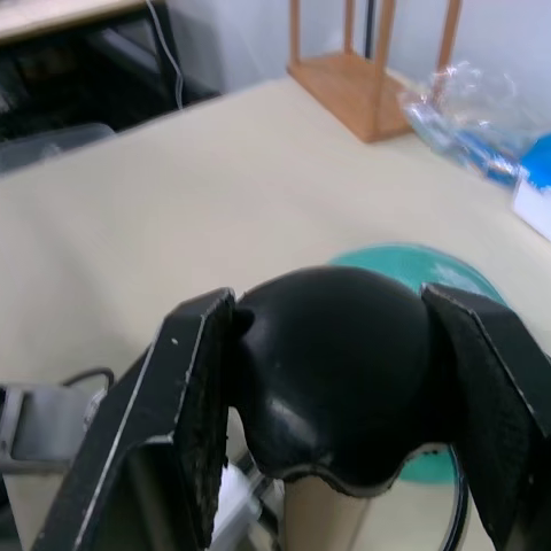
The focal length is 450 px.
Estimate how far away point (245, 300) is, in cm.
9.3
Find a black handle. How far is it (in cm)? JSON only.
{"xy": [330, 378], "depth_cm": 7.3}
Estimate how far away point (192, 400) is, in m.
0.063
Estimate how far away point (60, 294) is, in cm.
50.4
